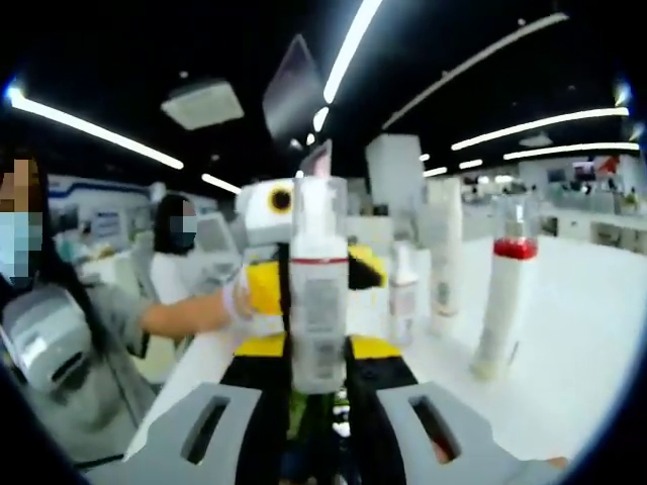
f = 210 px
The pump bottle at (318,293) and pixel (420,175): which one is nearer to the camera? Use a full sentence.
Of the pump bottle at (318,293) and pixel (420,175), the lower depth value goes to the pump bottle at (318,293).
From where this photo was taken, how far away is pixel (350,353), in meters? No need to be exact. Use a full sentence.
Relative to the camera, pixel (350,353) sits at a depth of 0.10m.
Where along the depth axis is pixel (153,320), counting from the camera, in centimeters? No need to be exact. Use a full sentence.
Pixel (153,320) is at a depth of 29cm.
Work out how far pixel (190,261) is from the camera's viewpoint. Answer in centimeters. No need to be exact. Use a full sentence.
Looking through the camera, pixel (190,261) is about 88cm away.
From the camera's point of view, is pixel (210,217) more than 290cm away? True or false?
False.
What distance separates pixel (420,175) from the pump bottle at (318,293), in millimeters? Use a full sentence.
A string stretched from pixel (420,175) to the pump bottle at (318,293) would measure 4981mm.
